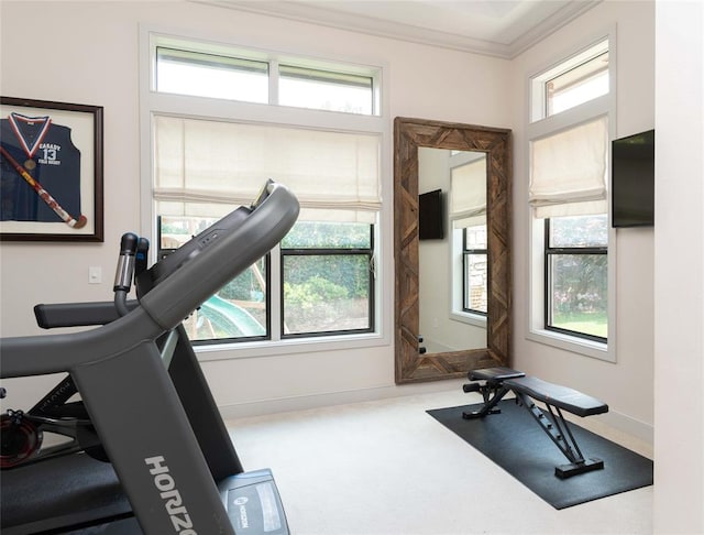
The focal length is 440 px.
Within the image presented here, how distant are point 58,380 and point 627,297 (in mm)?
3950

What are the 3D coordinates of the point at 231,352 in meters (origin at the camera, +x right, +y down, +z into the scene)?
(-0.92, 0.65, 3.39)

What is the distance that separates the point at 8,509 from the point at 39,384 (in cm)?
96

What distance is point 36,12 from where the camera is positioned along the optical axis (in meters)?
2.90

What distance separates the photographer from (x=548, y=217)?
3.77m

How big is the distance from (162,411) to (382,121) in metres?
3.20

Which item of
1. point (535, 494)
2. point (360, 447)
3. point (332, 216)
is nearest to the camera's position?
point (535, 494)

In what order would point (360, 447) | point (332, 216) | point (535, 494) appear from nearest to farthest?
point (535, 494) < point (360, 447) < point (332, 216)

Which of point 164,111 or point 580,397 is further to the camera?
point 164,111

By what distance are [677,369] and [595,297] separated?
95.1 inches

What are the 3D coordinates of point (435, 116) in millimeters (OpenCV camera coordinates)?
(735, -1338, 3912)

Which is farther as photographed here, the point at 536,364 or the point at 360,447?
the point at 536,364

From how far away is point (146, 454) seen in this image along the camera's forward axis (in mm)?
1048

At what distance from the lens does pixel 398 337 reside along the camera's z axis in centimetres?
383

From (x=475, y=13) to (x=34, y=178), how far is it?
342 centimetres

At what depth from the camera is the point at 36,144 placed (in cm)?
288

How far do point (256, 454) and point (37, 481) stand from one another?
3.90ft

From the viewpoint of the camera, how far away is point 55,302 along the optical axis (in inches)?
117

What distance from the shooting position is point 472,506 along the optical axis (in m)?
2.18

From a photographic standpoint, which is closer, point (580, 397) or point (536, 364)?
point (580, 397)

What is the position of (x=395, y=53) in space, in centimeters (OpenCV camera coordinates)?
(37, -184, 379)

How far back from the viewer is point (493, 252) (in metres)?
4.12

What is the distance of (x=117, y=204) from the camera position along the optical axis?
3111 millimetres
